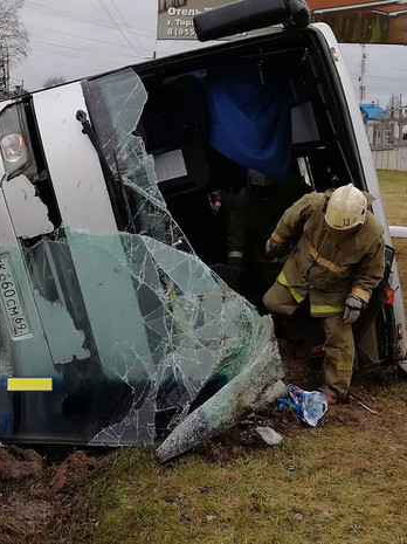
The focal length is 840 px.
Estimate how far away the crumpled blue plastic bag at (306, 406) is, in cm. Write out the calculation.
Edges: (286, 387), (327, 411)
Physical span ≈ 27.2 cm
Span in the image = √((327 - 286)² + (411 - 387)²) = 48 px
Distance from the camera = focal length · physical span / span in the image = 840 · 27.2 / 48 = 476.0 cm
